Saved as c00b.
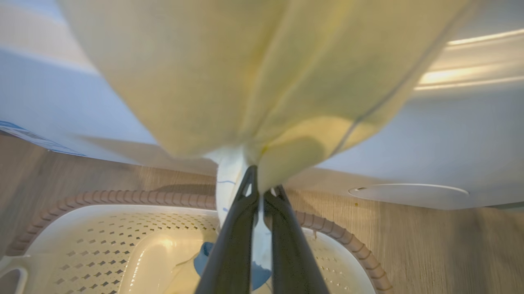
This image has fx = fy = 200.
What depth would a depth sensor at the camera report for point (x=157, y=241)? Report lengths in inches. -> 10.3 inches from the camera.
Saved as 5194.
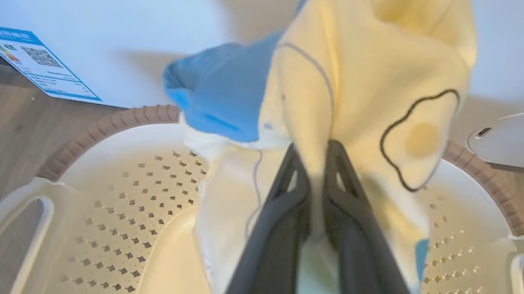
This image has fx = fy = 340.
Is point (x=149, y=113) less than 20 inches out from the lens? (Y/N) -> Y
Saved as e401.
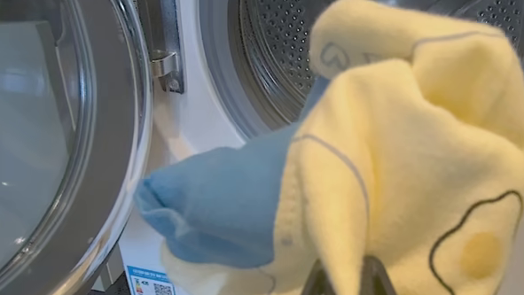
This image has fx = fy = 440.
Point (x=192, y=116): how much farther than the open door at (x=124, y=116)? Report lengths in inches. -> Something like 6.5 inches.
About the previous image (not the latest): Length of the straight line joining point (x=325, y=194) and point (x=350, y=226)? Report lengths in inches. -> approx 0.4 inches
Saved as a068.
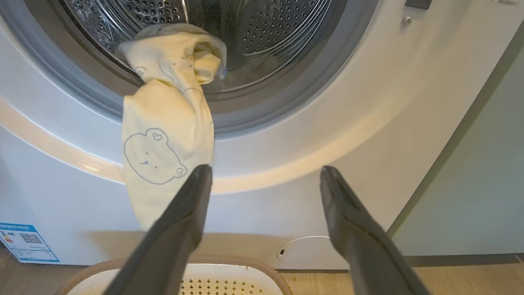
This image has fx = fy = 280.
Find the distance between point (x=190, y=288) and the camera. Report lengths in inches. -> Close to 15.9 inches.
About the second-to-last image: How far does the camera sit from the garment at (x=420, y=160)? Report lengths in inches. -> Its depth is about 3.4 inches.
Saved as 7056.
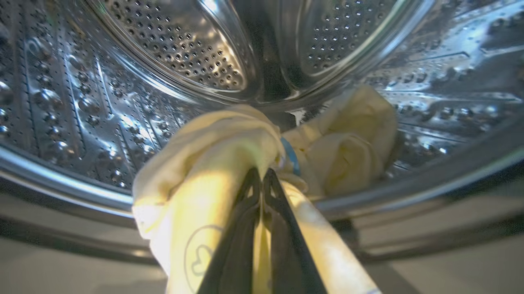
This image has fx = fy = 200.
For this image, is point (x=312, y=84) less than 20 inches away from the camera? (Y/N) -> Y
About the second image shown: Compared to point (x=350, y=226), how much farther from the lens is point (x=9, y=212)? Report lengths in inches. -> About 5.1 inches further away.
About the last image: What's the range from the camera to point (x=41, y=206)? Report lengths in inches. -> 4.5 inches, roughly.
